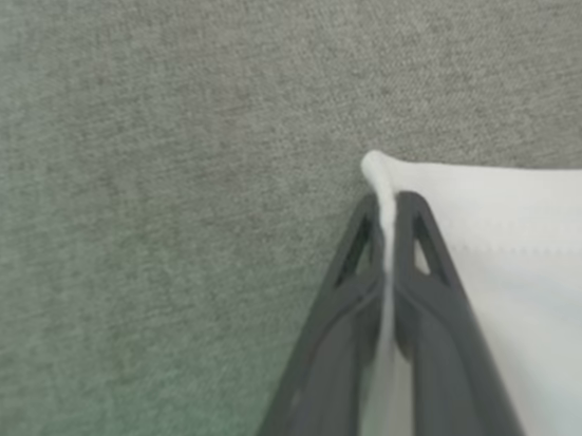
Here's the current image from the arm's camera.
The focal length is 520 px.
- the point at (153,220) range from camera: 4.1 inches
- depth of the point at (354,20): 4.6 inches
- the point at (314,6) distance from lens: 4.6 inches
